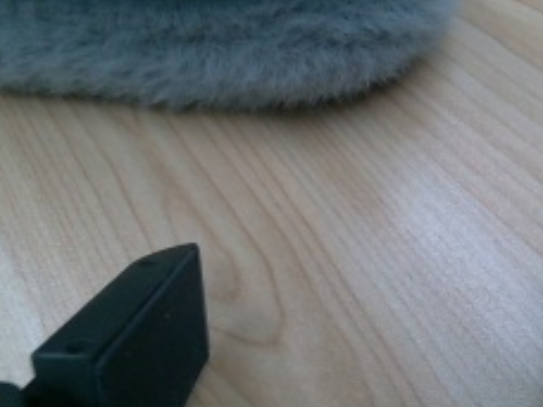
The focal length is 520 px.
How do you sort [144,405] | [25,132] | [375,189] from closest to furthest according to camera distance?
[144,405] < [375,189] < [25,132]

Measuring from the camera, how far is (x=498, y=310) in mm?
100

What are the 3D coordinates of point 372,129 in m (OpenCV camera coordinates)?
(0.026, -0.019, 0.129)

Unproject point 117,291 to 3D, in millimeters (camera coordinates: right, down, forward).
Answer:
(-21, 13, 77)

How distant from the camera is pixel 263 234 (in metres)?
0.117

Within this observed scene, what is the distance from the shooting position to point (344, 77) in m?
0.128

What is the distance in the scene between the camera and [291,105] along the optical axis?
5.35 inches

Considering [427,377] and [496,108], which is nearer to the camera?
[427,377]

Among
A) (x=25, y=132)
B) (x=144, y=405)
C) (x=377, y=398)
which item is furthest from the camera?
(x=25, y=132)

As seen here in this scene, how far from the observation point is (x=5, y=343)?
0.111m

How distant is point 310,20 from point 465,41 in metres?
0.047

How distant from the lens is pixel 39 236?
12.4cm

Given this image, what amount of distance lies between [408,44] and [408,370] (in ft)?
0.264

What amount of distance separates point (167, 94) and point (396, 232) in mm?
67

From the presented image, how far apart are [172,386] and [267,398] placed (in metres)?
0.026

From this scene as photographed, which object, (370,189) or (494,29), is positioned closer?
(370,189)

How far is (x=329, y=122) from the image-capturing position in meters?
0.132

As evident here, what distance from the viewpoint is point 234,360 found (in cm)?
10.2

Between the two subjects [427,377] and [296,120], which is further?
[296,120]

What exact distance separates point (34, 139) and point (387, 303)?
0.317ft

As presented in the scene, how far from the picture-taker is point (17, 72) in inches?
5.65

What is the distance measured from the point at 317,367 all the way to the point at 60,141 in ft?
0.283

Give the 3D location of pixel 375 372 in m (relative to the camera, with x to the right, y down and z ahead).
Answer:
(0.020, 0.033, 0.097)
